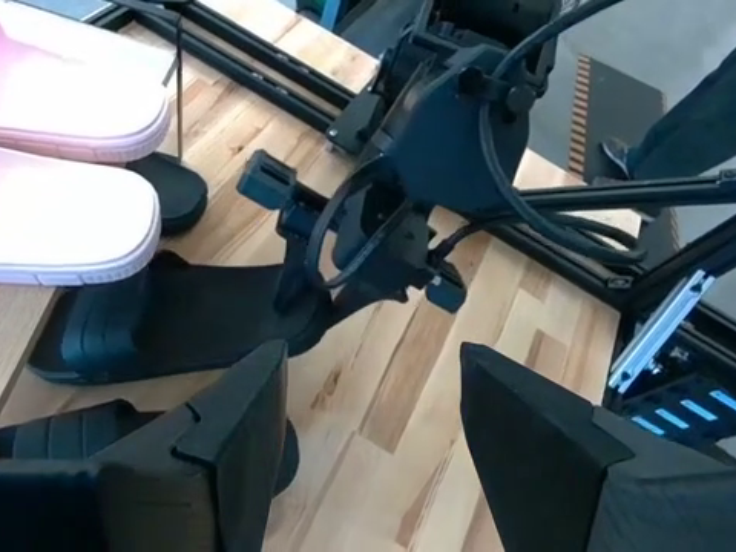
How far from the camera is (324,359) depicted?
48.7cm

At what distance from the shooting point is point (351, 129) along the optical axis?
24.23 inches

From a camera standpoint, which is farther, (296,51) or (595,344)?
(296,51)

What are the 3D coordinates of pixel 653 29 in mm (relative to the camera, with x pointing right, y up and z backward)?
(1602, 1383, -2883)

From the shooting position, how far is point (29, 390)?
392 mm

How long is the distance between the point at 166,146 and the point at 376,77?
27.6 cm

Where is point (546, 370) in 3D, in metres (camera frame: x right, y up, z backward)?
(0.197, -0.105, -0.563)

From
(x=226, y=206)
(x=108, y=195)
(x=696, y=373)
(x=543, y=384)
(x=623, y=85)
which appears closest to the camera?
(x=543, y=384)

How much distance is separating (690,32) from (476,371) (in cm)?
367.0

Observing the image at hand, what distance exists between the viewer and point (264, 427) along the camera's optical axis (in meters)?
0.08

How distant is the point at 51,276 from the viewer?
281mm

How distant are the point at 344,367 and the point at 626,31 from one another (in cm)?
311.4

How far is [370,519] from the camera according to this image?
0.43m

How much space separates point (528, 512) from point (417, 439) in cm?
41.6

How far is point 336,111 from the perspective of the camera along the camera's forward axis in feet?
2.17

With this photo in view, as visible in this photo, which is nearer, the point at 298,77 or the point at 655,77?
the point at 298,77

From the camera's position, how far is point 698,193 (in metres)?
0.49
